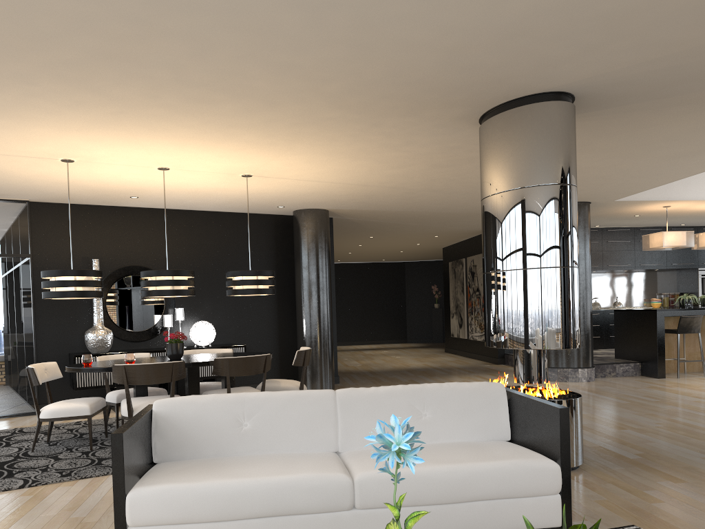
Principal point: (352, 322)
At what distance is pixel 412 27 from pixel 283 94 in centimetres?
124

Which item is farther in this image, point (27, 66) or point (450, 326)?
point (450, 326)

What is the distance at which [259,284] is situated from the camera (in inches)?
256

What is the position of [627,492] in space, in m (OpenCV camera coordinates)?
(1.77, 1.09, 3.91)

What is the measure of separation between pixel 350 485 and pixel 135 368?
3.35 metres

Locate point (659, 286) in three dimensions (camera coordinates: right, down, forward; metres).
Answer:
(6.78, -0.79, 13.44)

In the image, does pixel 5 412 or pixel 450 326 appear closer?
pixel 5 412

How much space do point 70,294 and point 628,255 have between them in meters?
10.9

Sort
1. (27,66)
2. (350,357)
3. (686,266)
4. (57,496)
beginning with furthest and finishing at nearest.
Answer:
(350,357) → (686,266) → (57,496) → (27,66)

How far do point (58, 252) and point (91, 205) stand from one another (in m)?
0.76

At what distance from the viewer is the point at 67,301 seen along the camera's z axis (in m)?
7.99

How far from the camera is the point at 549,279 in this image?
438cm

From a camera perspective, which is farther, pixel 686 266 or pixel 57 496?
pixel 686 266

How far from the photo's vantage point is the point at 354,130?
5.13 metres

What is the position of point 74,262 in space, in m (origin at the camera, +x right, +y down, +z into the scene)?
(-3.67, -0.79, 8.04)

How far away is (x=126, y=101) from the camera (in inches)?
168

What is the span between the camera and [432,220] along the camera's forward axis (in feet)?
35.2

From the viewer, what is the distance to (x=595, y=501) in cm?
376

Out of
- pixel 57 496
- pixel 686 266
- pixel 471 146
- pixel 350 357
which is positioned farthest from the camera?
pixel 350 357

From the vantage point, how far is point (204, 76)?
385 cm

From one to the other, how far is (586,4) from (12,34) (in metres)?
2.98

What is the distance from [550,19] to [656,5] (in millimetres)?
517

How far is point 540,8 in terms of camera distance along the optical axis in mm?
3102
